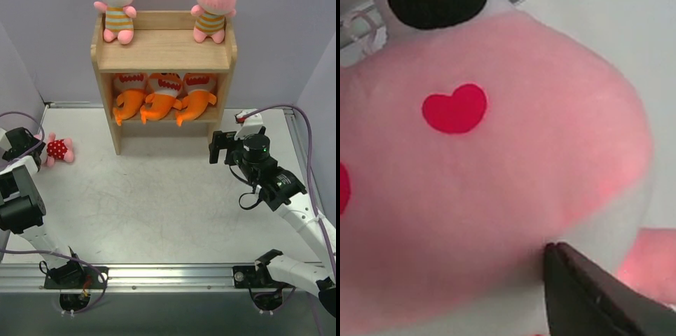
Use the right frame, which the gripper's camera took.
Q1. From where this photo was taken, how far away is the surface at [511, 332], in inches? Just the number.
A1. 6.3

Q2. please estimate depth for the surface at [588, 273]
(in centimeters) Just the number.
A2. 11.7

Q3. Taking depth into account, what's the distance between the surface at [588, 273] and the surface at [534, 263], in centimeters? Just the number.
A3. 3.4

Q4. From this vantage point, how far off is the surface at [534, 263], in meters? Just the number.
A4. 0.150

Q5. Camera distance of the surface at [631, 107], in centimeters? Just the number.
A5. 15.9

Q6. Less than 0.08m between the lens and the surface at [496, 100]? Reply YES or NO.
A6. NO.

